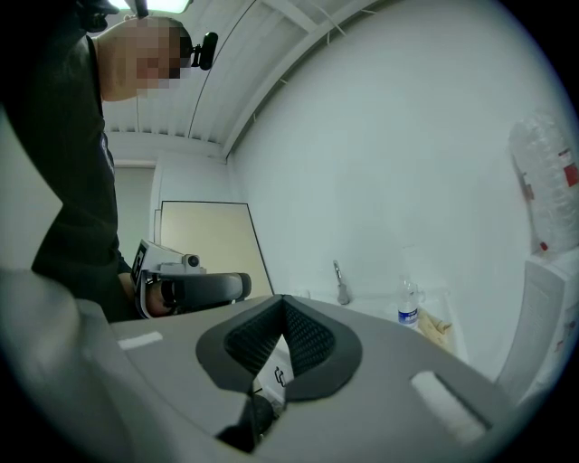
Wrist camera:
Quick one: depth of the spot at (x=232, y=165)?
Roughly 1814 mm from the viewpoint.
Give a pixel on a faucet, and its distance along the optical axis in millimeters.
(x=340, y=283), 645 mm
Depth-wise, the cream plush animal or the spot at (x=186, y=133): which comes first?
I can't spot any cream plush animal.
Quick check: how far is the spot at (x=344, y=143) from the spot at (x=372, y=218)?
The distance is about 461 mm.
